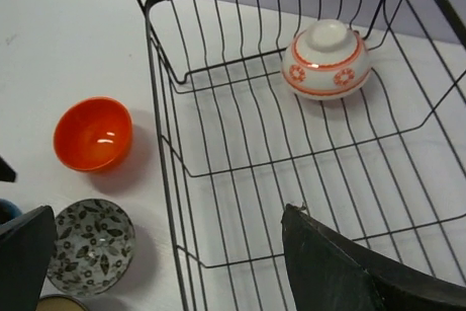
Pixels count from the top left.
Suppose a robot must pull the dish rack located at 389,163, not push it, so it lines up with the image centre. Which side of the dish rack located at 389,163 should the gripper hold, right or left? -> Left.
Pushed sideways the long way to the frame's border, which border does the patterned bowl located at 93,254 hit, right or left? -> Right.
